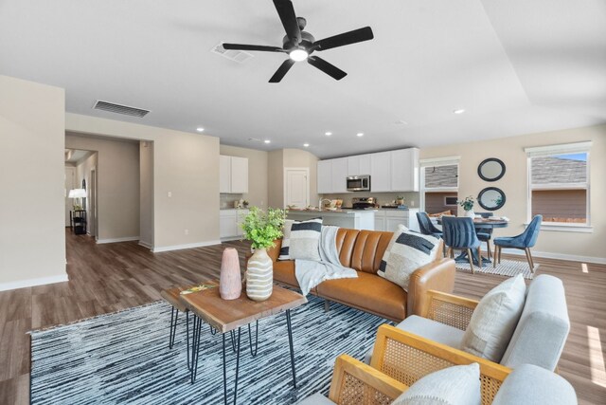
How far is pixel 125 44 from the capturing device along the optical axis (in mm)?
2822

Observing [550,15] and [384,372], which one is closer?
[384,372]

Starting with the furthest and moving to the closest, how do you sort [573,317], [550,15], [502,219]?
[502,219] → [573,317] → [550,15]

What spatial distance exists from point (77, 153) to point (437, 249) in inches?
387

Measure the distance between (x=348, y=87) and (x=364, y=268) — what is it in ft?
7.99

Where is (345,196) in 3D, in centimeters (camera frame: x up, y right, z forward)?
(17, 127, 853)

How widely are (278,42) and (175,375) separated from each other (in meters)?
2.94

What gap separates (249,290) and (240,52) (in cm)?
246

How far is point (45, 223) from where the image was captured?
12.7 feet

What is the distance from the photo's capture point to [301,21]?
2.29m

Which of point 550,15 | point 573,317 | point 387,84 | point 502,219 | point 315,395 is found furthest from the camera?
point 502,219

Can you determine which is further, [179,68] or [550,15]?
[179,68]

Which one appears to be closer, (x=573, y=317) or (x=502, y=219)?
(x=573, y=317)

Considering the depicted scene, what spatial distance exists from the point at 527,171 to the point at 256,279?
6249mm

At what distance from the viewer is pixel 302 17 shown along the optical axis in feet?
7.76

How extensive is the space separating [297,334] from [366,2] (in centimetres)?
276

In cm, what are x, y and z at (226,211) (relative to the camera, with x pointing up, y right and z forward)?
(-25, -203, 753)

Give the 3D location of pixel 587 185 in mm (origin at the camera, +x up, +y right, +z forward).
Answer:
(311, 5191, 5156)

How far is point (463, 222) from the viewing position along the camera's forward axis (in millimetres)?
4484

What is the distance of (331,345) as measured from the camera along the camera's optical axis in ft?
7.41

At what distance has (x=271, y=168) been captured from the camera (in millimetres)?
8523

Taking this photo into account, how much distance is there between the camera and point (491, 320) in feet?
3.88

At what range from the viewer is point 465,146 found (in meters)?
6.38
